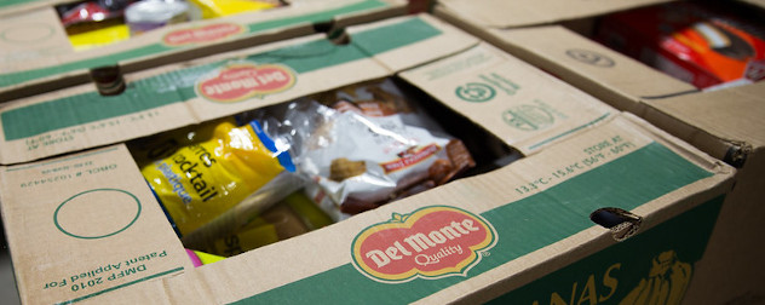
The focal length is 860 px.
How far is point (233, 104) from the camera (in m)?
0.764
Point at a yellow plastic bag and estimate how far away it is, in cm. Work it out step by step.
Position in the image: (210, 170)
Edge pixels: (151, 188), (286, 151)
Apparent size = √((286 − 151)² + (188 − 151)²) = 140 px
True size ≈ 12.0 cm
Distance from the camera = focal length × true size ÷ apparent size = 860 × 12.0 ÷ 140 = 73.7 cm
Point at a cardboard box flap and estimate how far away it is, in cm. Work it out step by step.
Position in the image: (510, 97)
Edge pixels: (401, 73), (609, 119)
Apparent size = √((609 − 401)² + (119 − 73)²) = 213 px
True size ≈ 19.5 cm
Distance from the camera = focal length × true size ÷ apparent size = 860 × 19.5 ÷ 213 = 78.7 cm
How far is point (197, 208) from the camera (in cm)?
72.1
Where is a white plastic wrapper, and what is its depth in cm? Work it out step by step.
Position in the image: (371, 153)
Edge pixels: (293, 143), (472, 160)
Apparent size = √((472 − 293)² + (160 − 143)²) = 180 px
True size ≈ 16.4 cm
Distance from the camera = focal length × true size ÷ apparent size = 860 × 16.4 ÷ 180 = 78.4 cm
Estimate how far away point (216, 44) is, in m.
0.846
